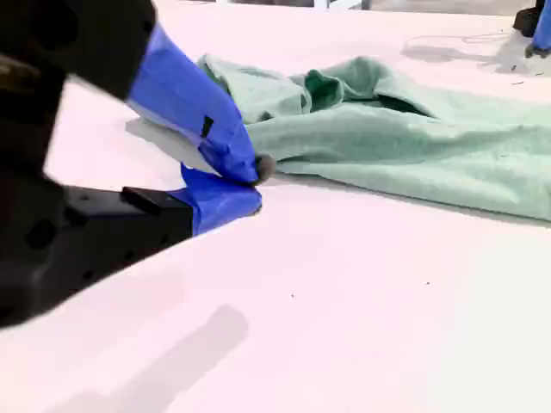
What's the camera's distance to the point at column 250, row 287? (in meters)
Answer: approximately 0.16 m
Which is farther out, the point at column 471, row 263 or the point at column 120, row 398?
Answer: the point at column 471, row 263
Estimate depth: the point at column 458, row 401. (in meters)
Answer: approximately 0.12 m
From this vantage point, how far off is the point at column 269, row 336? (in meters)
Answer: approximately 0.14 m
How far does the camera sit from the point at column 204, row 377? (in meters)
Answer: approximately 0.13 m
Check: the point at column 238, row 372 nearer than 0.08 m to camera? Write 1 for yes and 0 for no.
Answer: 0
